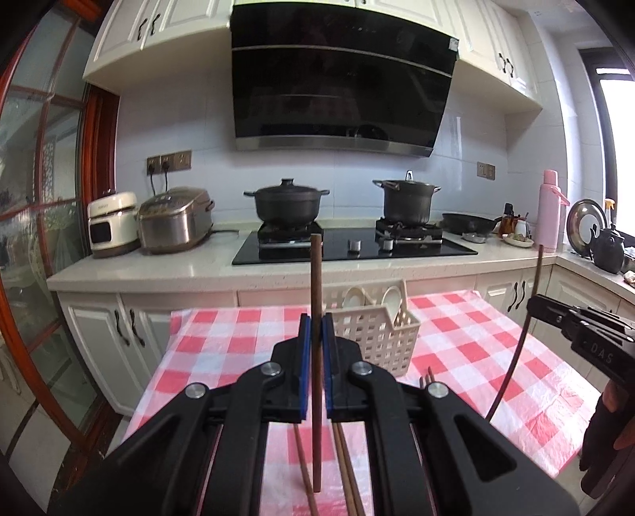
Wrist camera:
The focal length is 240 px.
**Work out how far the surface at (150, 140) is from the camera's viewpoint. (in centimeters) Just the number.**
91.4

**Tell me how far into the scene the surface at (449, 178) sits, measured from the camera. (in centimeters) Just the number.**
118.5

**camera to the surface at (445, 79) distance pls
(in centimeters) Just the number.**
72.9

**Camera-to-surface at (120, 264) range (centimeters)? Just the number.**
63.8

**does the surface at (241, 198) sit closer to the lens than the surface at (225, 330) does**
Nope

